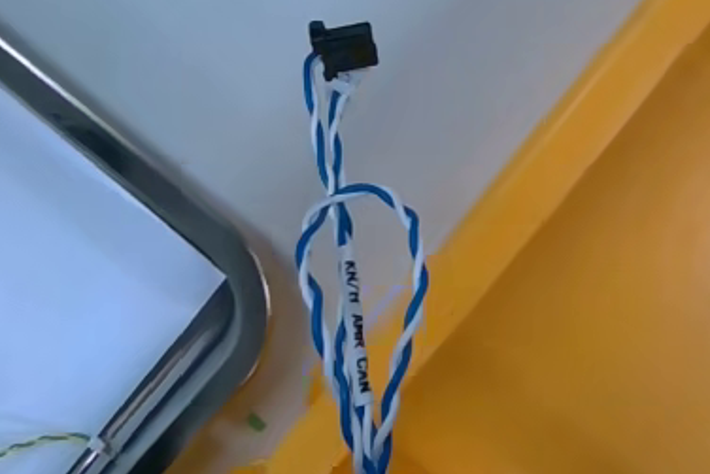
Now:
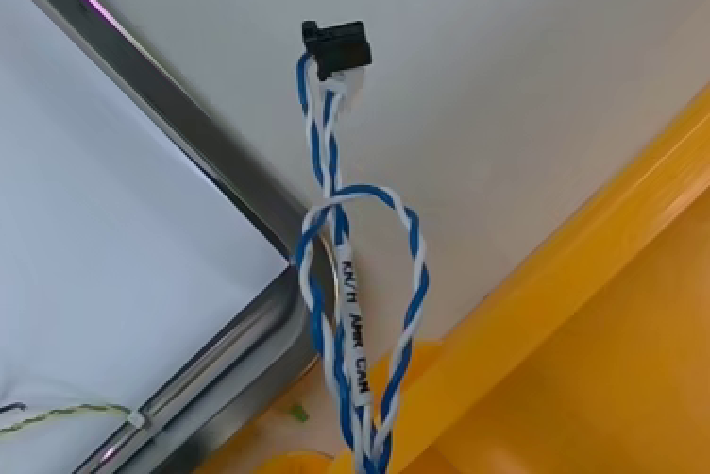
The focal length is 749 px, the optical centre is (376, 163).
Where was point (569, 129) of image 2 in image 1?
[482, 117]
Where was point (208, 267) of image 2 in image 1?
[149, 288]
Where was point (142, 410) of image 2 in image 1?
[101, 435]
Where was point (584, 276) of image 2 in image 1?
[489, 256]
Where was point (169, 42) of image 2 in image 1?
[87, 75]
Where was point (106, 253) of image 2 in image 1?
[49, 285]
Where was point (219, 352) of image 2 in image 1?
[169, 369]
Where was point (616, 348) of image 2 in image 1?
[553, 324]
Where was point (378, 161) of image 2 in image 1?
[302, 168]
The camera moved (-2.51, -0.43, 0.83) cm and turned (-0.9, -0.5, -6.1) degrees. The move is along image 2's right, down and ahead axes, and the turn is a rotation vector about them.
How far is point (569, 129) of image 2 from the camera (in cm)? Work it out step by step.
Match in image 1: (482, 117)
Lens distortion: small
Corrected for the turn = (482, 117) rotated by (0.9, 0.5, 6.1) degrees = (494, 117)
Parallax in x = 494 - 569 = -75 px
Pixels from centre = 494 - 376 = 118 px
Depth = (focal length · move right - pixels from centre · move ahead) / parallax = (749 · (-2.51) - 118 · 0.83) / (-75) = (-1879.99 - 97.94) / (-75) = -1977.93 / (-75) = 26.4 cm
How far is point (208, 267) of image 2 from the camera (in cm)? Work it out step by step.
Match in image 1: (149, 288)
Lens distortion: small
Corrected for the turn = (149, 288) rotated by (0.9, 0.5, 6.1) degrees = (145, 251)
Parallax in x = 145 - 208 = -63 px
Pixels from centre = 145 - 376 = -231 px
Depth = (focal length · move right - pixels from centre · move ahead) / parallax = (749 · (-2.51) - (-231) · 0.83) / (-63) = (-1879.99 - (-191.73)) / (-63) = -1688.26 / (-63) = 26.8 cm
